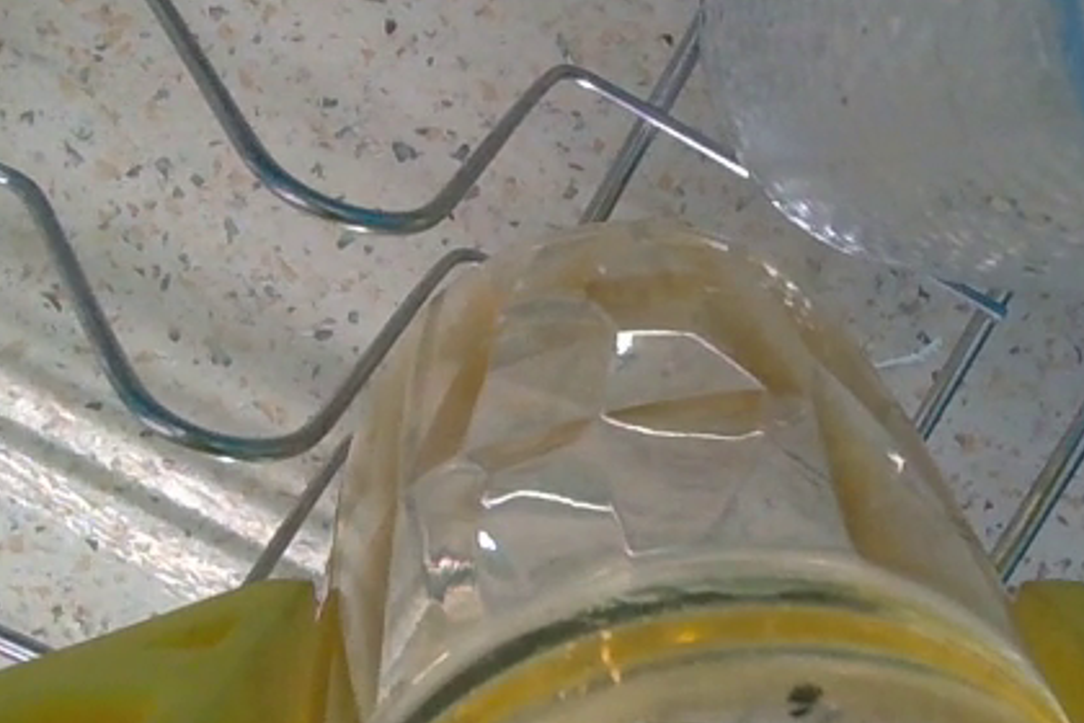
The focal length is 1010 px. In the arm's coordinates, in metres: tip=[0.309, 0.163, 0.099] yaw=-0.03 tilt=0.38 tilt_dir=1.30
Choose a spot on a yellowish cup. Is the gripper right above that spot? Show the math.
Yellowish cup: at (656, 455)
Spot straight below the gripper: (671, 636)
Gap right in the image ≈ -0.003 m
Gap up in the image ≈ 0.022 m
Image right, in the arm's axes = (cos(yaw), sin(yaw)) = (cos(-0.03), sin(-0.03)) = (1.000, -0.030)
Image up, in the arm's axes = (-sin(yaw), cos(yaw)) = (0.030, 1.000)
Move = gap right × image right + gap up × image up = -0.003 × (1.000, -0.030) + 0.022 × (0.030, 1.000) = (-0.002, 0.022) m
New position = tip + move = (0.309, 0.163) + (-0.002, 0.022) = (0.307, 0.185) m
Distance to move = √((-0.002)² + 0.022²) = 0.022 m
Lined up (within 0.02 m)? 0.022 ≥ 0.02, so no
